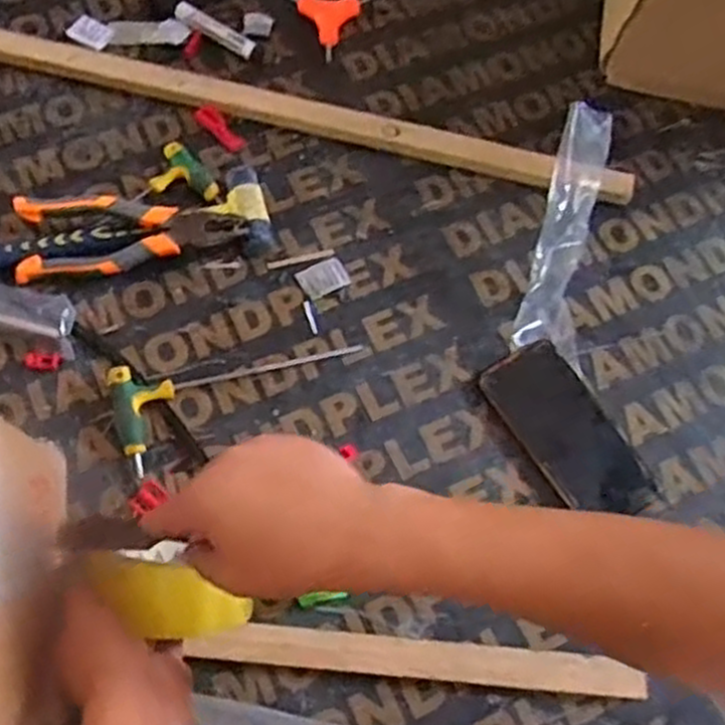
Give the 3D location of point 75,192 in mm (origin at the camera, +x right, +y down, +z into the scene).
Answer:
(-262, -155, 709)

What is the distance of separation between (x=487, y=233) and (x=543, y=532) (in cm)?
42.5

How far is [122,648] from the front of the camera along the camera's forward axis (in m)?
0.434

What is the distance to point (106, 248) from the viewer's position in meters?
0.657

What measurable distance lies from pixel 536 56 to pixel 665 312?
11.98 inches

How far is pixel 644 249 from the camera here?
754mm

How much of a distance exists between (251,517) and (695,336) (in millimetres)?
508

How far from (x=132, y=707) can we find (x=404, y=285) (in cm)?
42.6

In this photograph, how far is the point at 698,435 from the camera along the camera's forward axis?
2.272 ft

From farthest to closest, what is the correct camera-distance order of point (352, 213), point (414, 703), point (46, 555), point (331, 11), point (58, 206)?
point (331, 11) > point (352, 213) > point (58, 206) > point (414, 703) > point (46, 555)

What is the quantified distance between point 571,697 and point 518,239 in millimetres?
385

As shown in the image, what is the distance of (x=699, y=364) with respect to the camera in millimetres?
723

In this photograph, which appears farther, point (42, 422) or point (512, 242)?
point (512, 242)

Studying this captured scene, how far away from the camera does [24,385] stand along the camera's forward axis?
0.628m

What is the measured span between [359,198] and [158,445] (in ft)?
0.966

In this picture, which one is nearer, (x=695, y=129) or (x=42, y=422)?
(x=42, y=422)

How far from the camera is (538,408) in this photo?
667 mm

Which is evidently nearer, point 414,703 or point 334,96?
point 414,703

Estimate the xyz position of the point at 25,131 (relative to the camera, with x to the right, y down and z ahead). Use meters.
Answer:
(-0.314, -0.215, 0.719)

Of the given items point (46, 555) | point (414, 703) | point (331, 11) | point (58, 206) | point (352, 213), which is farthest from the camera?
point (331, 11)

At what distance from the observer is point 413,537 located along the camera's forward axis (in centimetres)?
36.9

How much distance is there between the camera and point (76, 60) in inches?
29.35

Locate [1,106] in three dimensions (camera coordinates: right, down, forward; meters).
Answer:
(-0.341, -0.242, 0.727)
